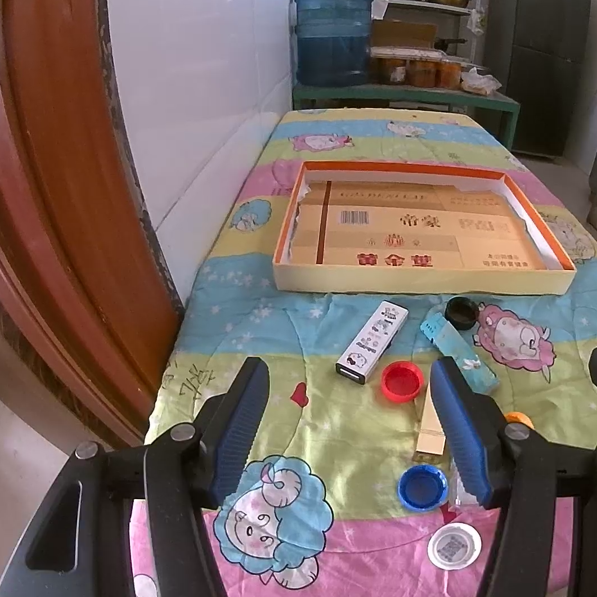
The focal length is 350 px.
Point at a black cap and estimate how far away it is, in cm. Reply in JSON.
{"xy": [462, 313], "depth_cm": 28.9}
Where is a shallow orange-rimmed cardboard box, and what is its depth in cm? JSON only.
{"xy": [425, 281], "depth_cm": 30.3}
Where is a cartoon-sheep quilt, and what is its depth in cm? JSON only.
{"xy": [356, 134], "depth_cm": 65.8}
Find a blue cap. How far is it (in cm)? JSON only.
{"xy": [421, 486], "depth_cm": 18.2}
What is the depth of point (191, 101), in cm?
30.0
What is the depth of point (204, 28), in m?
0.297
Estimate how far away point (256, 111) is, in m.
0.574
